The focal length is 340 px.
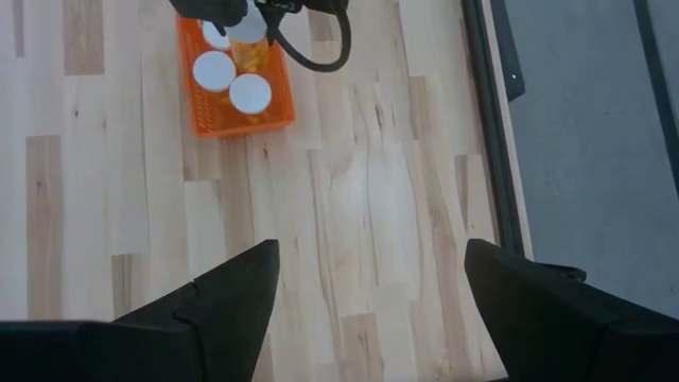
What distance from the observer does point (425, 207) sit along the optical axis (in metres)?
0.456

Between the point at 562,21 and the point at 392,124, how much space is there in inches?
59.82

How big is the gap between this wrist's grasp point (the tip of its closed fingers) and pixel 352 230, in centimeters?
33.3

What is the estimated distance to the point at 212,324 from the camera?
6.3 centimetres

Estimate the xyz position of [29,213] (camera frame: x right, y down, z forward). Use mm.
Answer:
(-361, 24, 397)

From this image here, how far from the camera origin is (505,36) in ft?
2.641

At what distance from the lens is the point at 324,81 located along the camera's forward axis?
461 millimetres

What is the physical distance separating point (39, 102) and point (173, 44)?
6.79 inches

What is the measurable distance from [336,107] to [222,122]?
0.148m

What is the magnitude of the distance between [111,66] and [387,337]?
48.5 cm

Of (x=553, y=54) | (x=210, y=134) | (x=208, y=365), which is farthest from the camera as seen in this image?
(x=553, y=54)

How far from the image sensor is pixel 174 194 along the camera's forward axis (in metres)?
0.420

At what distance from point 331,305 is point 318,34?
0.357 m

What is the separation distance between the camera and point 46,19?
0.427 meters

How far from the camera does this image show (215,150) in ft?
1.419

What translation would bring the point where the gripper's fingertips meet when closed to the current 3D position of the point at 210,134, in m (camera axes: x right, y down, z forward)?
(-0.152, -0.083, 0.267)

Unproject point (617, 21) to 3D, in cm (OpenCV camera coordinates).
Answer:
(124.3, -76.8, 152.8)

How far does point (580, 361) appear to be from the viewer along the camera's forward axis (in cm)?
6.2

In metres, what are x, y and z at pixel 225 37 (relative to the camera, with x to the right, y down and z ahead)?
(-0.127, -0.173, 0.381)

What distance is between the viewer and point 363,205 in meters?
0.447

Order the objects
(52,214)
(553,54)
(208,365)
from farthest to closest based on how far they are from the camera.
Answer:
(553,54) > (52,214) > (208,365)

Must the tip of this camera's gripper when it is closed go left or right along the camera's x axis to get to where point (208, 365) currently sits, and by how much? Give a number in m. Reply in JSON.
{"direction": "left", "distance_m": 0.035}

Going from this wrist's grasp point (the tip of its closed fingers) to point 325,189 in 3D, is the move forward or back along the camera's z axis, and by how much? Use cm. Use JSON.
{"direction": "forward", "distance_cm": 33.4}

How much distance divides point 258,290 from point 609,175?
69.43 inches

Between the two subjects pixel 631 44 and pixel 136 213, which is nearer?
pixel 136 213

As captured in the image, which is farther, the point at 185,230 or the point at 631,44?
the point at 631,44

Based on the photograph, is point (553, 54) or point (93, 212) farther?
point (553, 54)
